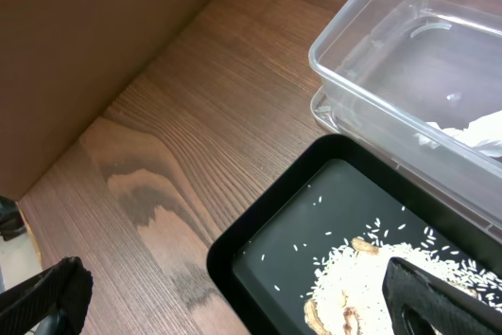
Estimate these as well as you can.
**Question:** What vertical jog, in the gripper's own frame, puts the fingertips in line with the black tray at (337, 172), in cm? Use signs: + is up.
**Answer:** -7.6

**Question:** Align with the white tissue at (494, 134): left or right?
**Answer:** right

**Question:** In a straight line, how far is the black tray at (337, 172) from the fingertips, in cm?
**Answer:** 25.1

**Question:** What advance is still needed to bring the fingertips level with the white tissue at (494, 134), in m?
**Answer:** 0.166

